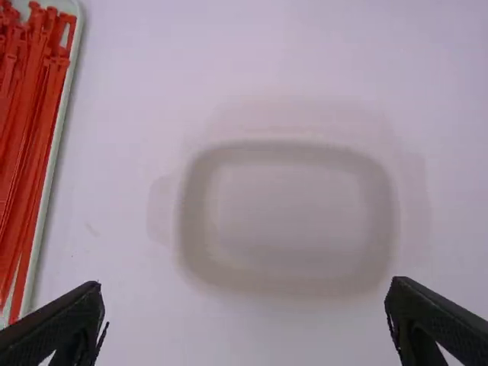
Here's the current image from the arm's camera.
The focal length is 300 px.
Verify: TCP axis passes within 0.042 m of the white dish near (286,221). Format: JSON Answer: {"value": false}
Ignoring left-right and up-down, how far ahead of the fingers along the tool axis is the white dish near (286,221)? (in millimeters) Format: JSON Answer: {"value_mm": 177}
